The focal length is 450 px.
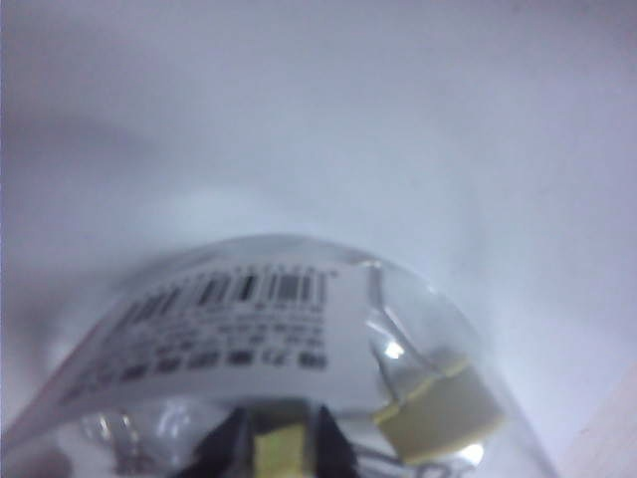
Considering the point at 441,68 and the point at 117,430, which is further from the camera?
the point at 117,430

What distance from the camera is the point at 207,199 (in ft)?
0.286

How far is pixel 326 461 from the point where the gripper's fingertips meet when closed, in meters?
0.019

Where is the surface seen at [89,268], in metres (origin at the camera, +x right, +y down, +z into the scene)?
(-0.049, 0.006, 0.093)

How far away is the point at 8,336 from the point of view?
0.325 ft

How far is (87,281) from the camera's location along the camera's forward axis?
94 mm

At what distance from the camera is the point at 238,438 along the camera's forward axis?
0.084 metres

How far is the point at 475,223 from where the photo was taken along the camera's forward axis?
3.53 inches

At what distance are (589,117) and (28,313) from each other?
4.66 inches

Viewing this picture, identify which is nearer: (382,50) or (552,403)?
(382,50)

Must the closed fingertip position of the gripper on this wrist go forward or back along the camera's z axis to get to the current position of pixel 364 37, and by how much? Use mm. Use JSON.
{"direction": "back", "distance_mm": 19}

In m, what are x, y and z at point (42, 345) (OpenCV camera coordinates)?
(-0.063, 0.023, 0.100)

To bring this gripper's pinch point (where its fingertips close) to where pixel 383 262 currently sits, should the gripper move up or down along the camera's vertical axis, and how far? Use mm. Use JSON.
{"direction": "up", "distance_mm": 33}

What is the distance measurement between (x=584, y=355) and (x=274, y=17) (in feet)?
0.315

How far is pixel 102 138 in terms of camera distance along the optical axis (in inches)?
3.25

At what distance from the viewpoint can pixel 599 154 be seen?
0.278 ft

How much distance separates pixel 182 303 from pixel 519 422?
0.085m

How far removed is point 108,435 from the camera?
0.103 m

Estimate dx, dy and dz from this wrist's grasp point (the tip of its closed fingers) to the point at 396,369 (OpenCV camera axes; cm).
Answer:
(2.4, -1.0, 0.3)

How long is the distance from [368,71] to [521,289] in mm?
55

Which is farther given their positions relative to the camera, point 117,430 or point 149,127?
point 117,430

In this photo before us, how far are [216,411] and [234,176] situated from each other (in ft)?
0.174

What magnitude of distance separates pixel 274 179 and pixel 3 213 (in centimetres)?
5.3

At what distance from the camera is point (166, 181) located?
8.6 cm

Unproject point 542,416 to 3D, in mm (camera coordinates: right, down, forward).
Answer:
(52, 43, 110)
